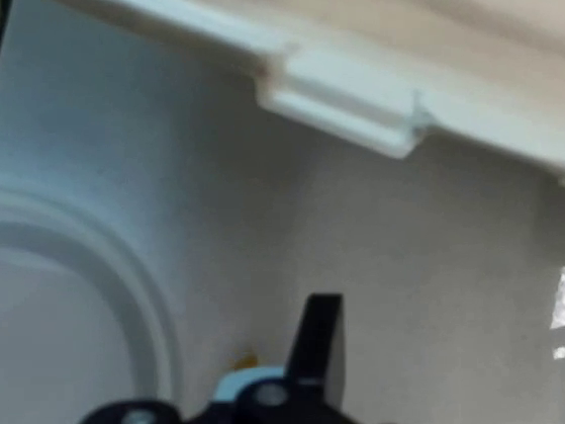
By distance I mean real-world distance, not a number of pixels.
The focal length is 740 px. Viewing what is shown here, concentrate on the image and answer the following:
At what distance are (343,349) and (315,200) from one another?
0.143 ft

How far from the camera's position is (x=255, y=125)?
0.606ft

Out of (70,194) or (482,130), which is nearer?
(482,130)

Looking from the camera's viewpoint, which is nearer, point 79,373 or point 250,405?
point 250,405

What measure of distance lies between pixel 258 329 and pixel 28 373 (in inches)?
2.08

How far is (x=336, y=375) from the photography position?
14.1cm

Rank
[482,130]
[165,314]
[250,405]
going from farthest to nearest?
[165,314] → [482,130] → [250,405]

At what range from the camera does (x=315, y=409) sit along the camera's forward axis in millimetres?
112

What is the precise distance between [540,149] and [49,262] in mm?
114

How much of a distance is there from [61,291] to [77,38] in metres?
0.060

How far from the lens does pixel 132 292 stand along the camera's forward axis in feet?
0.565

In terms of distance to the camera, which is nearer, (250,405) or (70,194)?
(250,405)

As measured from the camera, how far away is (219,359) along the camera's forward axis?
180mm

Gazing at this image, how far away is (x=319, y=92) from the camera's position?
0.143m

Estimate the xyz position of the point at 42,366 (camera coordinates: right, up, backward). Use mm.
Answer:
(-54, -36, -181)

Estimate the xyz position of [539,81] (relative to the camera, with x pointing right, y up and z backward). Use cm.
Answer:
(6.5, 3.3, -18.2)

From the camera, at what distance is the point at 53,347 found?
18.1cm

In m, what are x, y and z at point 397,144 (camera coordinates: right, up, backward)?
(0.022, 0.013, -0.139)

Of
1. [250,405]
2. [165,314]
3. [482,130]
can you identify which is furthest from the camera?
[165,314]

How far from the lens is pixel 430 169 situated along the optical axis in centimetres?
18.2

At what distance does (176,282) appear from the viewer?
0.182 metres

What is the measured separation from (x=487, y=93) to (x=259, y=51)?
0.067 m

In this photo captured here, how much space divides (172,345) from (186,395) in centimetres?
1.4
